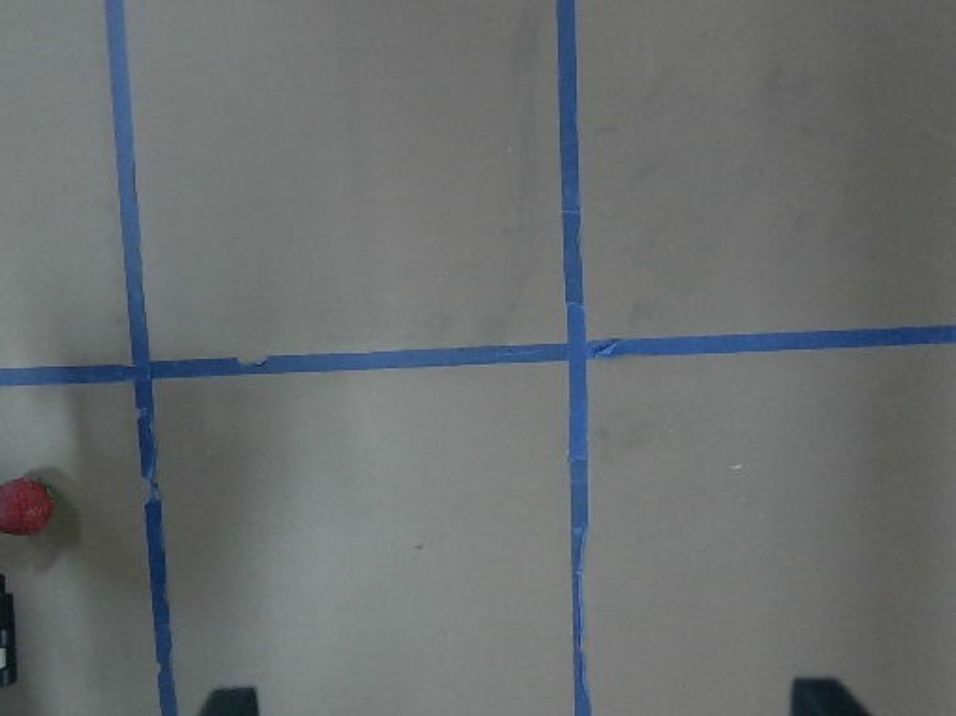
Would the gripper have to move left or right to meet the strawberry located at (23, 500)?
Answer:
left
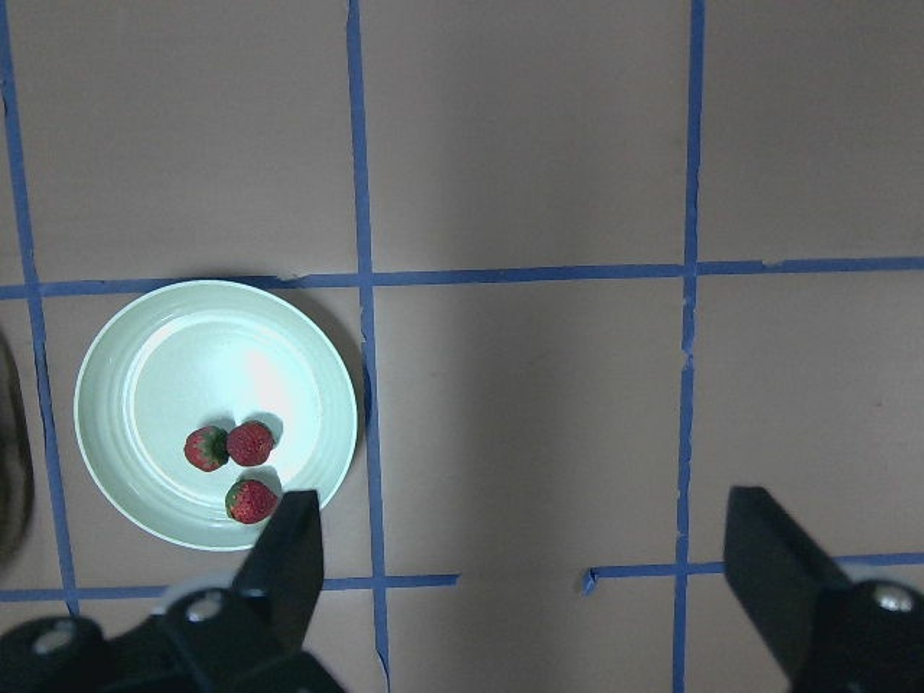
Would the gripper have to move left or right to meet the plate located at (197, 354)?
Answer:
left
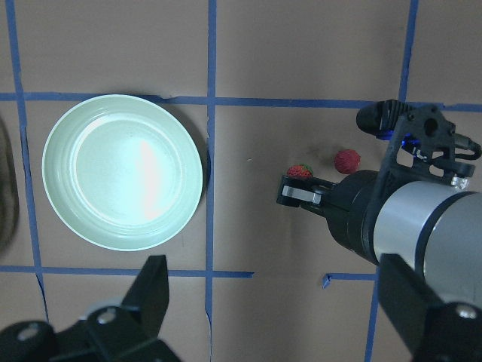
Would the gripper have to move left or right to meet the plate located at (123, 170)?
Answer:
left
